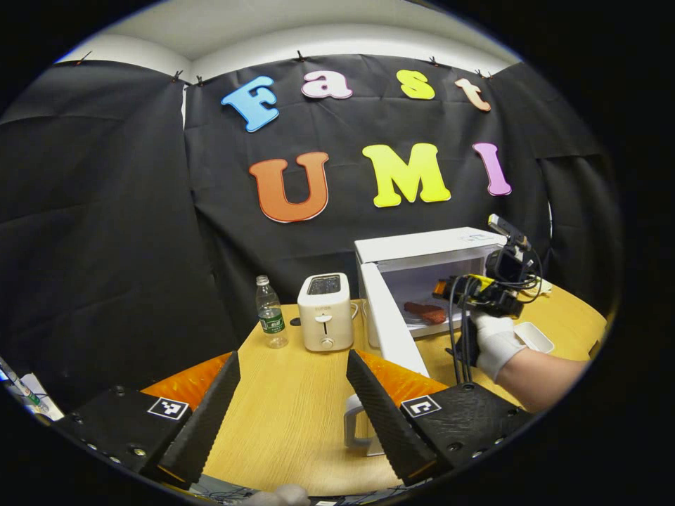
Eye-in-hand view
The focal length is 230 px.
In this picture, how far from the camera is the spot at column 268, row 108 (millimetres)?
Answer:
725 mm.
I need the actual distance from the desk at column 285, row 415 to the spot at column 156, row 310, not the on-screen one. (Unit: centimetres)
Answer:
57.6 cm.
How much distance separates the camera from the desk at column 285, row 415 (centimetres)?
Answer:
27.9 cm.
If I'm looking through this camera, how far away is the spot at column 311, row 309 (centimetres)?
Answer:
45.3 cm.
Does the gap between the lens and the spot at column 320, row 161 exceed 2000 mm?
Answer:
No.
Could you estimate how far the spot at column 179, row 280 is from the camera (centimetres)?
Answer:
62.9 cm.
